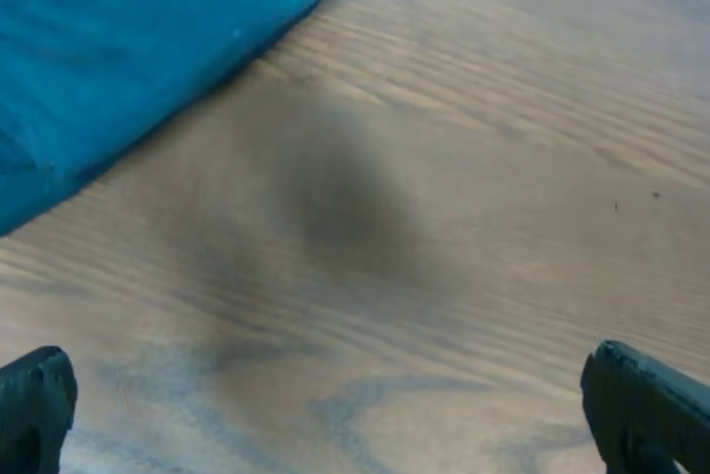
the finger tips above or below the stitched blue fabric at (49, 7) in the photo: below
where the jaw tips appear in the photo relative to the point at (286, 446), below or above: above
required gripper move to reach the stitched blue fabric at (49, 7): 0.156m to the left, 0.028m up, 0.238m forward
